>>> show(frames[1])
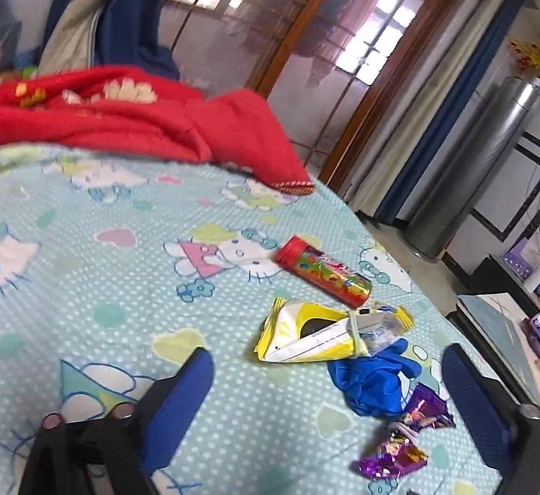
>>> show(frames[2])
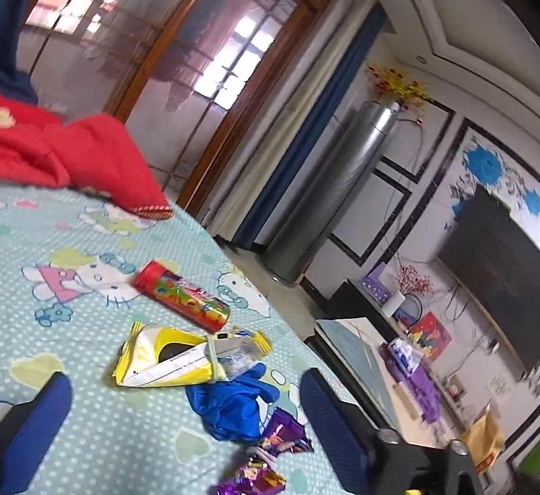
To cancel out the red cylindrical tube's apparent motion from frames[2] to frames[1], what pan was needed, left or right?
right
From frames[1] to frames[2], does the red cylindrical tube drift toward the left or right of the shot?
left
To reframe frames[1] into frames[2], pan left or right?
right
